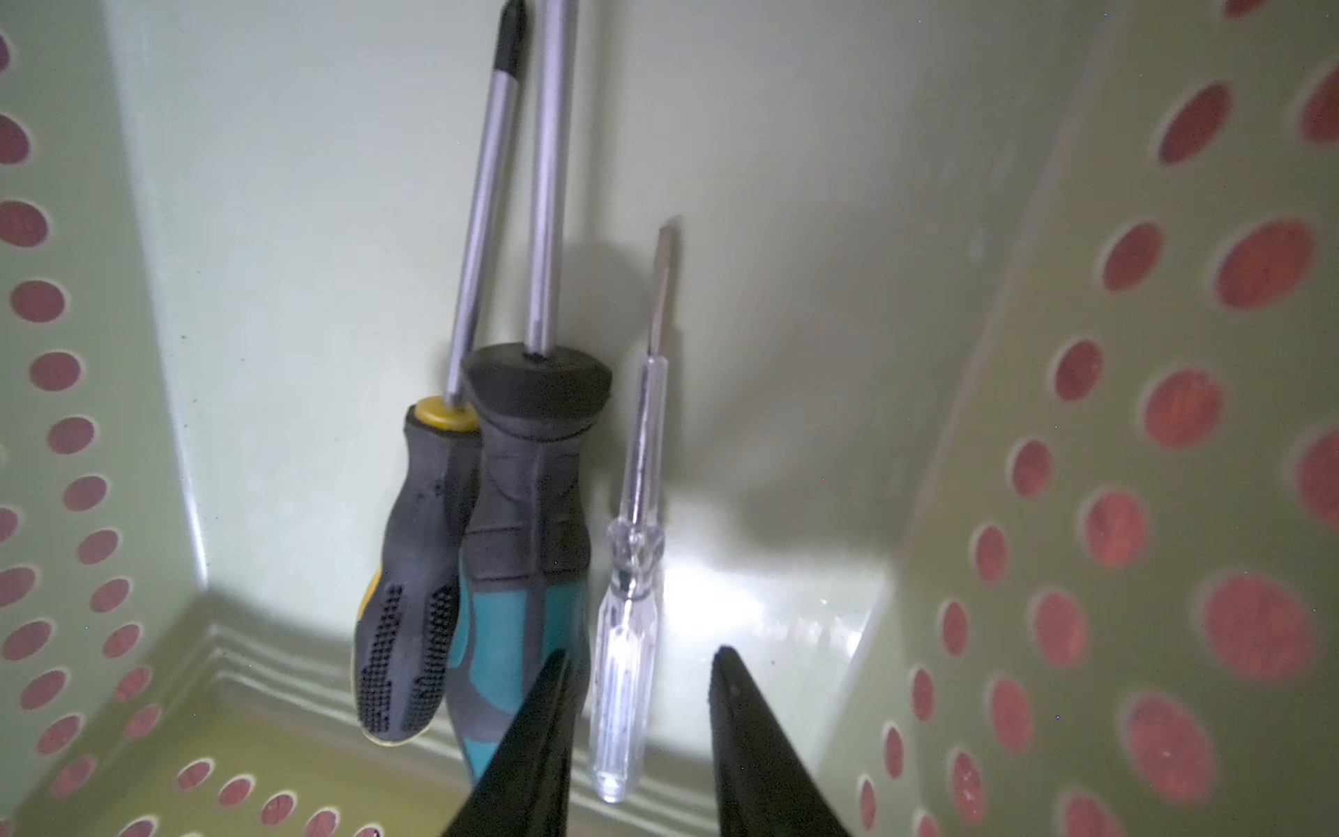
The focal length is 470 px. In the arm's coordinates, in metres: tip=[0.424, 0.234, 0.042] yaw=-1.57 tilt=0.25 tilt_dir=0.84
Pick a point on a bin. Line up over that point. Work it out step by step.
Bin: pixel (796, 290)
Going straight down, the gripper lands at: (657, 611)
Offset right in the image: about 0.026 m
Offset up in the image: about 0.070 m
Image right, in the arm's axes = (cos(yaw), sin(yaw)) = (cos(-1.57), sin(-1.57)) = (0.001, -1.000)
Image up, in the arm's axes = (-sin(yaw), cos(yaw)) = (1.000, 0.001)
Move = offset right * image right + offset up * image up = 0.026 * (0.001, -1.000) + 0.070 * (1.000, 0.001) = (0.070, -0.026) m
Goal = tip + move = (0.424, 0.234) + (0.070, -0.026) = (0.494, 0.208) m
Distance to move = sqrt(0.070^2 + (-0.026)^2) = 0.075 m
Already lined up (within 0.02 m)? 0.075 >= 0.02, so no
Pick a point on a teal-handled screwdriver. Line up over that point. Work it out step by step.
Teal-handled screwdriver: pixel (522, 522)
Going straight down, the gripper lands at: (657, 611)
Offset right in the image: about -0.023 m
Offset up in the image: about 0.031 m
Image right, in the arm's axes = (cos(yaw), sin(yaw)) = (cos(-1.57), sin(-1.57)) = (0.001, -1.000)
Image up, in the arm's axes = (-sin(yaw), cos(yaw)) = (1.000, 0.001)
Move = offset right * image right + offset up * image up = -0.023 * (0.001, -1.000) + 0.031 * (1.000, 0.001) = (0.031, 0.023) m
Goal = tip + move = (0.424, 0.234) + (0.031, 0.023) = (0.455, 0.257) m
Distance to move = sqrt(0.031^2 + 0.023^2) = 0.039 m
Already lined up (within 0.02 m)? 0.039 >= 0.02, so no
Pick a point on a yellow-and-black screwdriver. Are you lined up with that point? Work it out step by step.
Yellow-and-black screwdriver: pixel (416, 550)
Going straight down, the gripper lands at: (657, 611)
Offset right in the image: about -0.052 m
Offset up in the image: about 0.017 m
Image right, in the arm's axes = (cos(yaw), sin(yaw)) = (cos(-1.57), sin(-1.57)) = (0.001, -1.000)
Image up, in the arm's axes = (-sin(yaw), cos(yaw)) = (1.000, 0.001)
Move = offset right * image right + offset up * image up = -0.052 * (0.001, -1.000) + 0.017 * (1.000, 0.001) = (0.017, 0.052) m
Goal = tip + move = (0.424, 0.234) + (0.017, 0.052) = (0.441, 0.286) m
Distance to move = sqrt(0.017^2 + 0.052^2) = 0.055 m
Lined up (within 0.02 m)? 0.055 >= 0.02, so no
